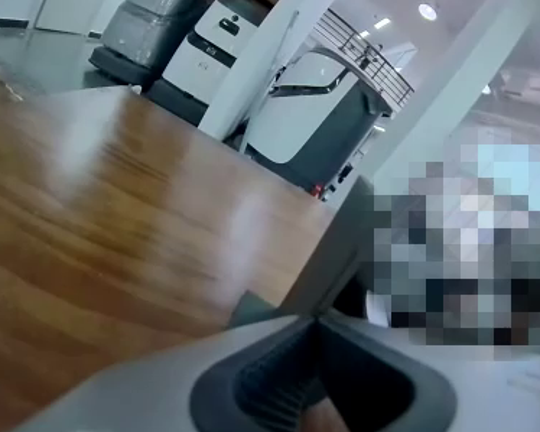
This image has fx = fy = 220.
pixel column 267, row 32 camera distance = 81 cm
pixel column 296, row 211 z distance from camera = 45 cm
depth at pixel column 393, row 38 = 380 cm
